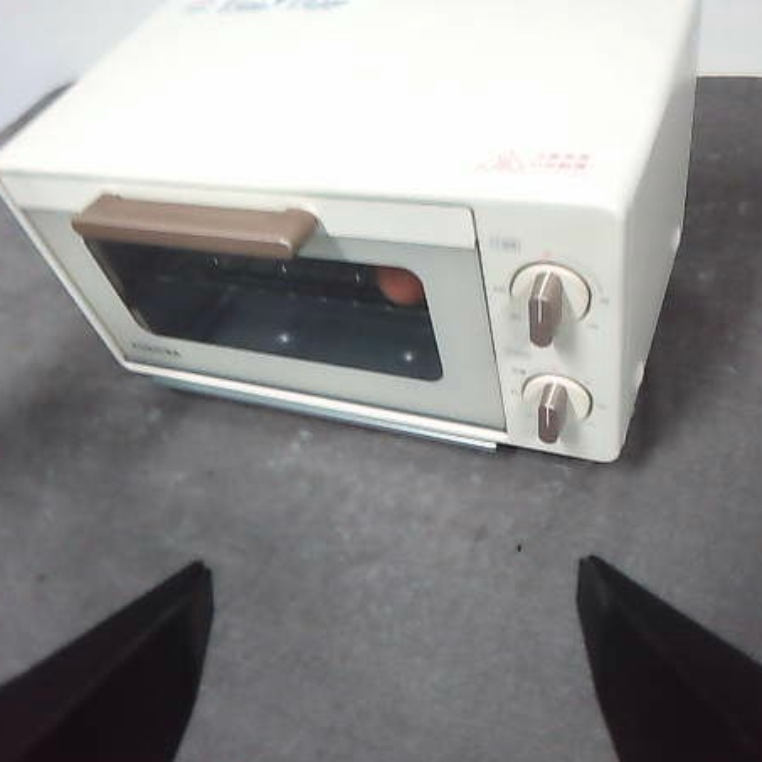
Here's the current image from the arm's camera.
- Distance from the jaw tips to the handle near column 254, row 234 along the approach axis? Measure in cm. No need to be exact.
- 26 cm
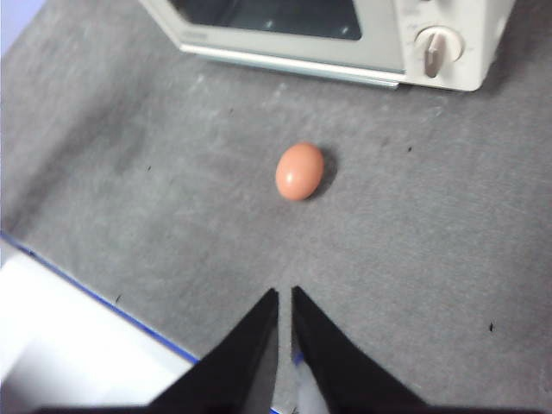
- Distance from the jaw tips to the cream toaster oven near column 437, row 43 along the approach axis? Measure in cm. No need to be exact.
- 21 cm
